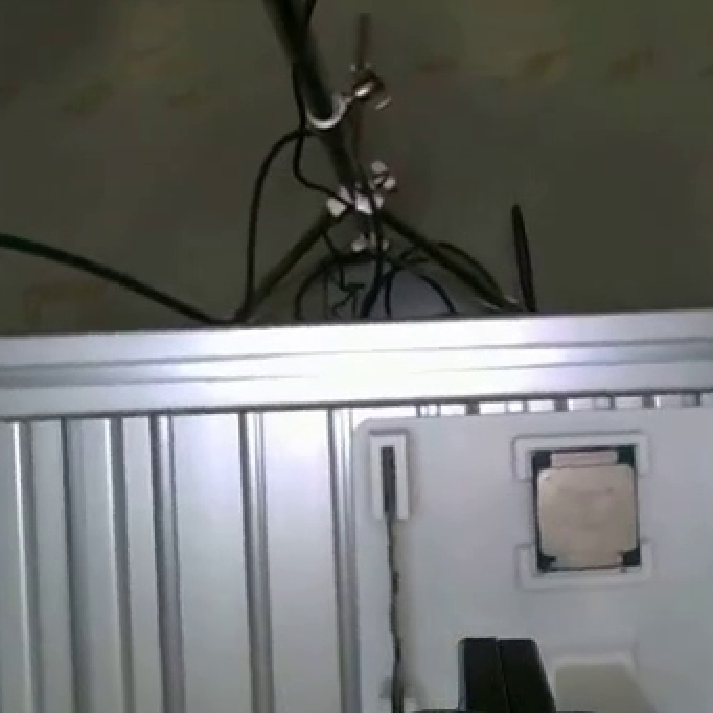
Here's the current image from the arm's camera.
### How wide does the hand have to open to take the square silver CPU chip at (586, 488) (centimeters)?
4.2

